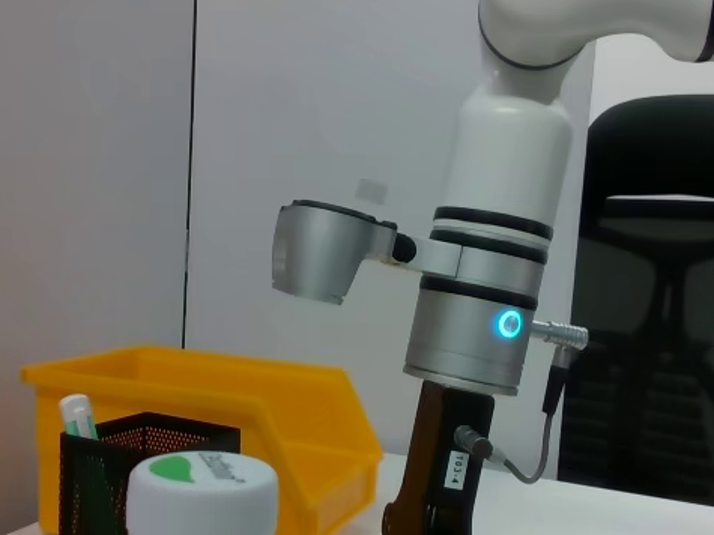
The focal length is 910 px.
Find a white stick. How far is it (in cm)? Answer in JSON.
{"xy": [77, 415], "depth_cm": 49.2}
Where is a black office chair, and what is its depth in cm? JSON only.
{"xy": [681, 353], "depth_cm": 168.3}
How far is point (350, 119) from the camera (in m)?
0.902
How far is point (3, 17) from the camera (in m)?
0.672
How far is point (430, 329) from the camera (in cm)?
42.9
